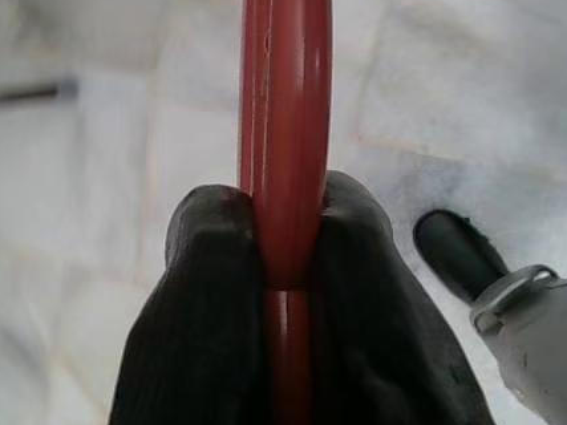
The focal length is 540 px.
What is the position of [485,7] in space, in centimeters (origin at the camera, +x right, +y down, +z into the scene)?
(23.4, -23.9, 62.6)

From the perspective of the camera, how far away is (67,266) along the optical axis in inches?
30.19

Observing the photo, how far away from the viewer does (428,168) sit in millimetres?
651

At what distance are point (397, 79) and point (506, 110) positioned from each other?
128 millimetres

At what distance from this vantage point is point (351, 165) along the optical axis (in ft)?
2.177

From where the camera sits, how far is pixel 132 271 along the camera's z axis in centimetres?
74.5

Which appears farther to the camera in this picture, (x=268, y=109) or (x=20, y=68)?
(x=20, y=68)

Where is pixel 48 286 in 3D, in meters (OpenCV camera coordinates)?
(-0.353, 0.111, 0.777)

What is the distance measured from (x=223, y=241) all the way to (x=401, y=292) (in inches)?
0.89

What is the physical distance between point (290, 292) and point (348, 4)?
2.096ft

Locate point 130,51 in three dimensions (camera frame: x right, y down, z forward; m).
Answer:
(-0.217, -0.228, 0.723)

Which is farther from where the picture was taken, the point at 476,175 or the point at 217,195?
the point at 476,175

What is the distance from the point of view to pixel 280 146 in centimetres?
6.9

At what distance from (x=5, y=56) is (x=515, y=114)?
2.345ft

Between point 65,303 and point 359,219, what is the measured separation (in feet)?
2.582

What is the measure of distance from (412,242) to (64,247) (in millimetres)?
488

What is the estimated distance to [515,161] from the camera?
637 mm

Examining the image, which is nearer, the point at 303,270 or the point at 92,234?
the point at 303,270

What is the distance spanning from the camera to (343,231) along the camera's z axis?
0.072 meters

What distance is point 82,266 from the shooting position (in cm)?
76.2

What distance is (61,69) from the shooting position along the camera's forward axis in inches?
29.54
